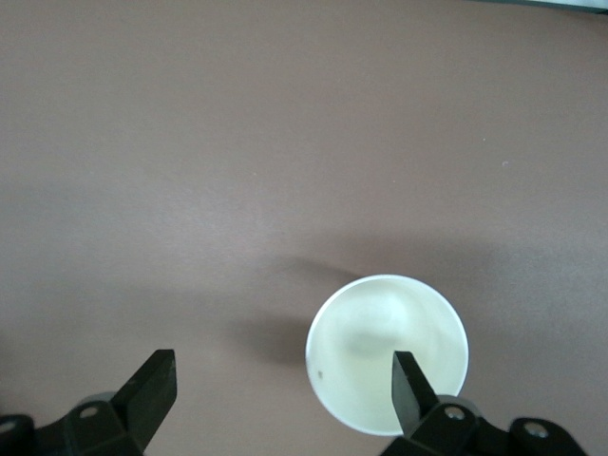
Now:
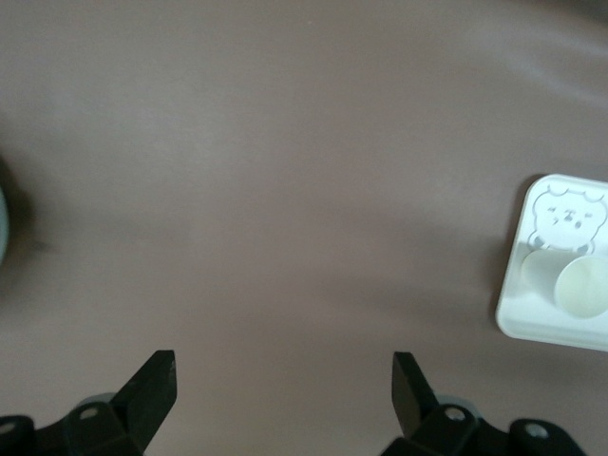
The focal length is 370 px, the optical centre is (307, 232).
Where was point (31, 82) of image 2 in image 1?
[54, 289]
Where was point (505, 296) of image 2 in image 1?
out of view
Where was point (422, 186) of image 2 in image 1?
out of view
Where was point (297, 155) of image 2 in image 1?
[500, 389]
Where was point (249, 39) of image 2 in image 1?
[403, 198]
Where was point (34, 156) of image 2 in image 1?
[49, 408]
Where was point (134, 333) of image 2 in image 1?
out of view
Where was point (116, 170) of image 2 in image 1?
[181, 428]
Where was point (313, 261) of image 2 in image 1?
out of view
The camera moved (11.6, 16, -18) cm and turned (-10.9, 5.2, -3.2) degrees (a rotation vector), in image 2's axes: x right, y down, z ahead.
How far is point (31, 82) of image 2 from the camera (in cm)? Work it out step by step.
Same point in image 1: (54, 289)
Lens distortion: small
Without the rotation = (54, 289) rotated by (10.9, -5.2, 3.2) degrees = (3, 204)
Disparity in y = 204 - 82 = 122 px
Pixels from centre = 204 - 232 = -28 px
Depth = (focal length × move down - pixels from centre × move ahead) / disparity = (370 × 16 - (-28) × (-18)) / 122 = (5920 - 504) / 122 = 5416 / 122 = 44.4 cm
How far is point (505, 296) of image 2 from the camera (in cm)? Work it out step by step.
Same point in image 1: out of view, so can't triangulate
Depth by eye ≈ 49.1 cm
